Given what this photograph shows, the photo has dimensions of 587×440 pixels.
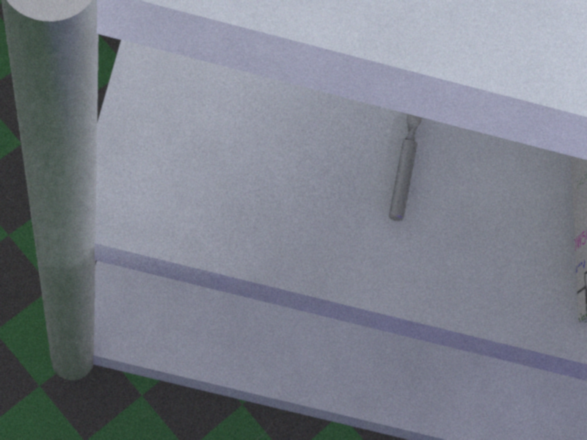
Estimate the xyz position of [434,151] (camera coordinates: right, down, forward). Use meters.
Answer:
(0.044, -0.022, 0.405)

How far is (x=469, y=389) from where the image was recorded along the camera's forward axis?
21.48 inches

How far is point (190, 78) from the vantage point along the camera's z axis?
0.400 meters

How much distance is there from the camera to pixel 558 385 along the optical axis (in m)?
0.552

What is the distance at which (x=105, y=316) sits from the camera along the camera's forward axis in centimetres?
53.2

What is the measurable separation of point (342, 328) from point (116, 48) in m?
0.168

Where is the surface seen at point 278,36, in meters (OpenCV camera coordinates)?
(-0.003, -0.034, 0.235)

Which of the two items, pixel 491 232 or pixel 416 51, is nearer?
pixel 416 51

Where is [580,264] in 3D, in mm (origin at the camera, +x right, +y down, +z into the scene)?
(89, 14, 395)

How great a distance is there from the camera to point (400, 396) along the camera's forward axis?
1.772ft

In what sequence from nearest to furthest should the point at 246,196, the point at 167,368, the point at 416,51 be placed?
the point at 416,51, the point at 246,196, the point at 167,368

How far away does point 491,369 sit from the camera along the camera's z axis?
1.804 feet

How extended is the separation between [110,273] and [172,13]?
0.314 meters

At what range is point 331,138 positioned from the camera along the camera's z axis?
0.401 meters

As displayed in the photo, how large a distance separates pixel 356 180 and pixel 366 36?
16.2 cm

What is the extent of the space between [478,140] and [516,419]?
0.586ft

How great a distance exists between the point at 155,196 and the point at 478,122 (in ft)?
0.515

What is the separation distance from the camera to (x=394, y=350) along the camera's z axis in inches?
21.50

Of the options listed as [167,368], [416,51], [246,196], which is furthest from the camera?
[167,368]

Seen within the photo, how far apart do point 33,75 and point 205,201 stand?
14.1 centimetres

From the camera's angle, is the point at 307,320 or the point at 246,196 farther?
the point at 307,320

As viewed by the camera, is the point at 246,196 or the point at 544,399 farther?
the point at 544,399

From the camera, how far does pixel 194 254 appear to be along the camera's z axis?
383 mm
